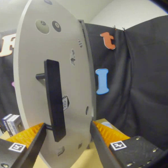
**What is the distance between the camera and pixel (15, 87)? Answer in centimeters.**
10.7

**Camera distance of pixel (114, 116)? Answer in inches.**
39.1

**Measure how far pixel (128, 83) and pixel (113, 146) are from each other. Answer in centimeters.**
107.6

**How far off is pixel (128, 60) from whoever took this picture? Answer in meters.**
1.042

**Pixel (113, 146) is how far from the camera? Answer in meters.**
0.070

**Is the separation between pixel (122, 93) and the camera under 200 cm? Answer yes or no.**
yes

